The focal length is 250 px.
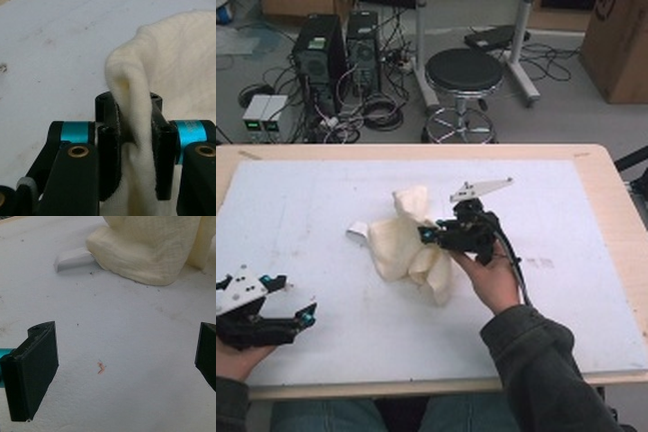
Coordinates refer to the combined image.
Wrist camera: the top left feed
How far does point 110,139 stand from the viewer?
84 mm

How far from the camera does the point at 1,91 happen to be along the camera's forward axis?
0.954 feet

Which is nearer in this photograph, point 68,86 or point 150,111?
point 150,111

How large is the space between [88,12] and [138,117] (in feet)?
1.012

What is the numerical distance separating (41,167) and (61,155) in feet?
0.033

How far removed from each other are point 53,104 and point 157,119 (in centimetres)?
18.8

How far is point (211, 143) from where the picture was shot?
7.5 centimetres

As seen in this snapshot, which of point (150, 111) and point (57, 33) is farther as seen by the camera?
point (57, 33)

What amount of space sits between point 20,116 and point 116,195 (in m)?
0.200

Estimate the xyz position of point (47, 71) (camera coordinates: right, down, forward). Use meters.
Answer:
(-0.073, -0.044, 0.297)

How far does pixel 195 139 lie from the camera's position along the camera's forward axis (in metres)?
0.082

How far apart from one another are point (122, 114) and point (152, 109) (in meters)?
0.012

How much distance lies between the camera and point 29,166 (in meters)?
0.221

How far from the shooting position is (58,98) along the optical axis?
0.266 m

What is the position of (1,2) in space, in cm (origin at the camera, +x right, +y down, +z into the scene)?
(-19.7, -19.5, 44.6)

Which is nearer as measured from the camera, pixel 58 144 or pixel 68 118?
pixel 58 144

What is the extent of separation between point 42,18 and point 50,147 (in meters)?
0.341

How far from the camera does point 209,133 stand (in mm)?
83

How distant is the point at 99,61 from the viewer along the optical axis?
29.0cm

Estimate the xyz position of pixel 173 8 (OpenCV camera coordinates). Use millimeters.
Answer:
(85, -130, 325)

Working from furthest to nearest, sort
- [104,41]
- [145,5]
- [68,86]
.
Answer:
[145,5] > [104,41] > [68,86]

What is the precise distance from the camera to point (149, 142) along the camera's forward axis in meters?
0.089

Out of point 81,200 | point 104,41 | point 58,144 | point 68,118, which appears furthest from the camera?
point 104,41
